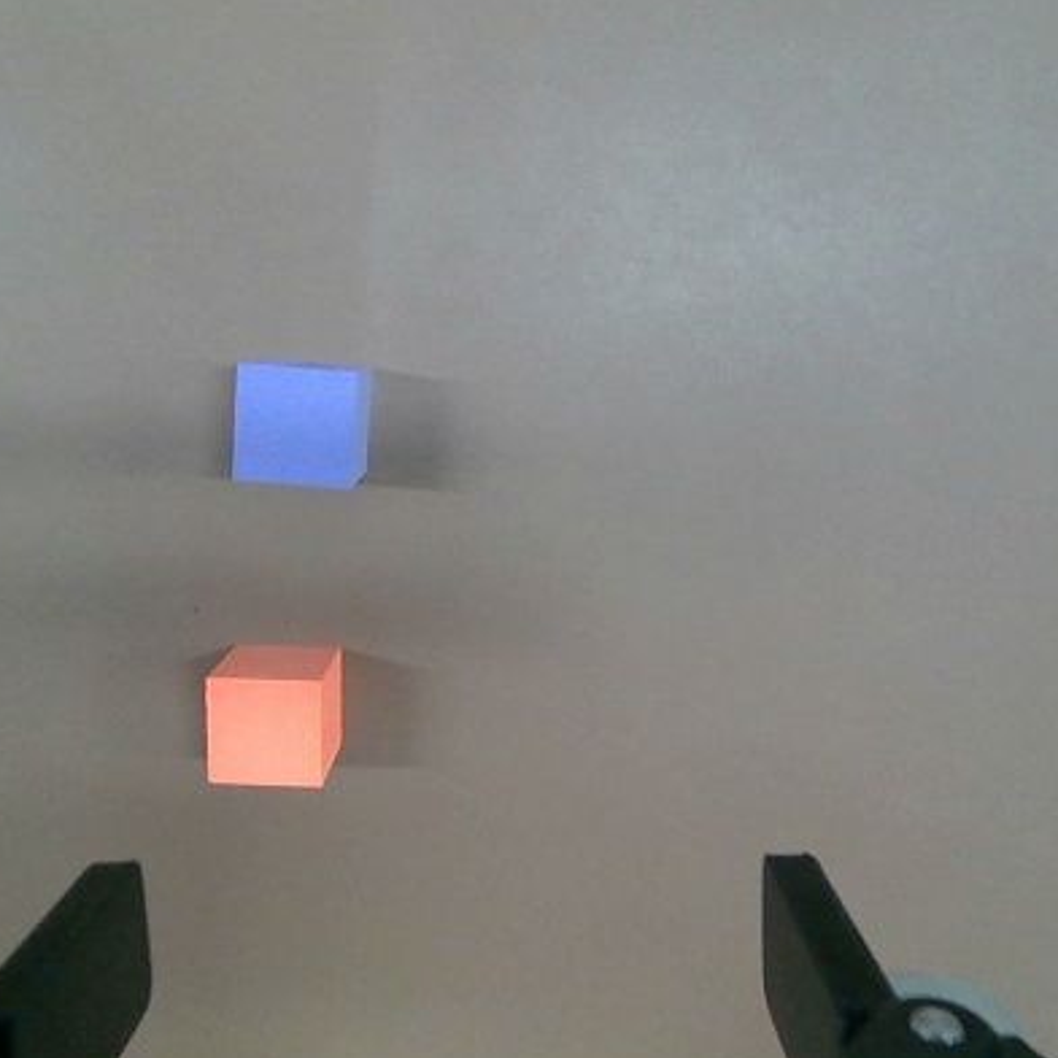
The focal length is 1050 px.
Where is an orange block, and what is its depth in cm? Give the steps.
Pixel: (276, 694)
Edge pixels: (273, 646), (273, 784)
Apparent span = 784 - 646 = 138 px
Real span: about 7.6 cm
Depth = focal length * real span / apparent span = 1050 * 7.6 / 138 = 57.8 cm
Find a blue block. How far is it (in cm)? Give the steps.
Pixel: (298, 411)
Edge pixels: (236, 420), (368, 429)
Apparent span = sqrt((368 - 236)^2 + (429 - 420)^2) = 132 px
Real span: about 6.6 cm
Depth = focal length * real span / apparent span = 1050 * 6.6 / 132 = 52.5 cm
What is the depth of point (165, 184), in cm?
56.2
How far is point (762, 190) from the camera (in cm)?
56.0
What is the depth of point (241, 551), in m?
0.599
